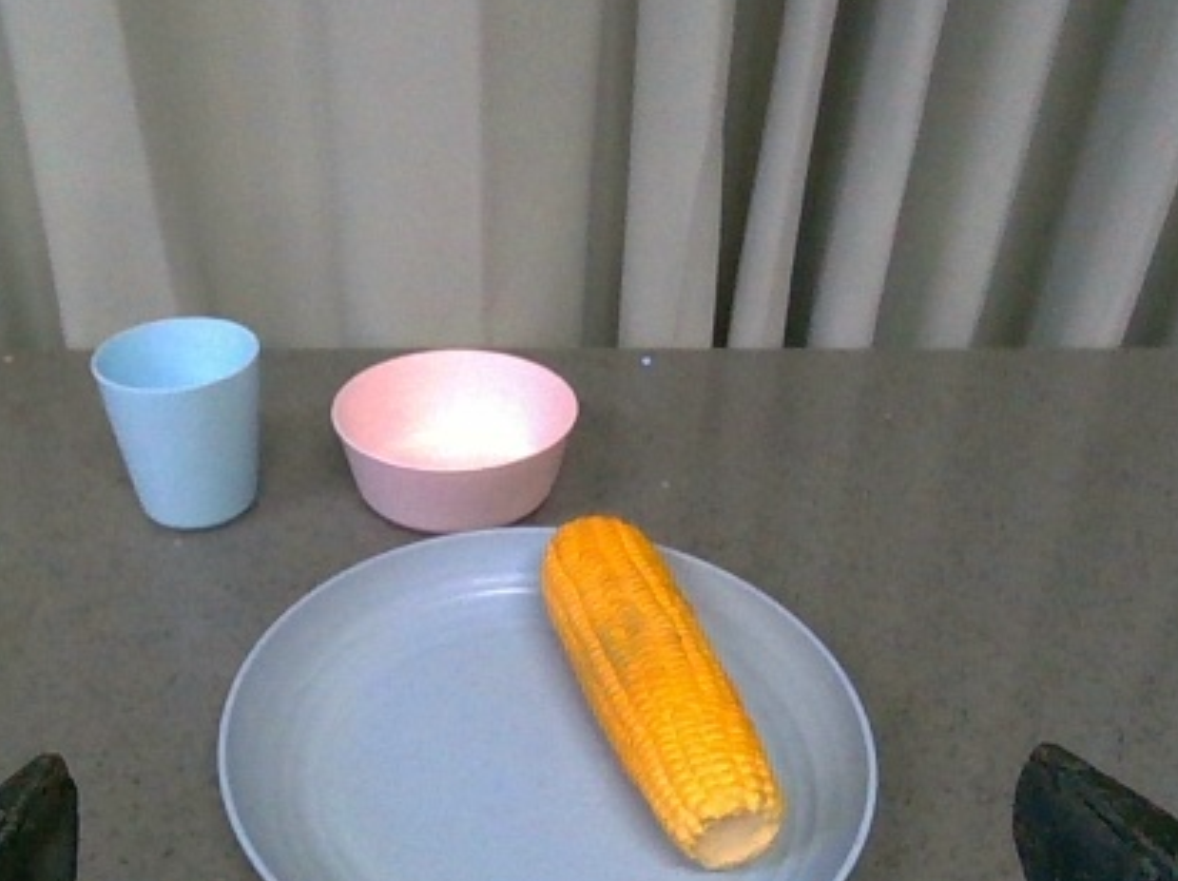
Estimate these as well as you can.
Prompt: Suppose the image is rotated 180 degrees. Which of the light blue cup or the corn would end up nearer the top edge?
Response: The corn

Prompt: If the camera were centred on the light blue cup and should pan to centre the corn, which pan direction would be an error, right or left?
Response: Left

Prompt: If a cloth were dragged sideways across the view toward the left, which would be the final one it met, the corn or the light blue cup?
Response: The light blue cup

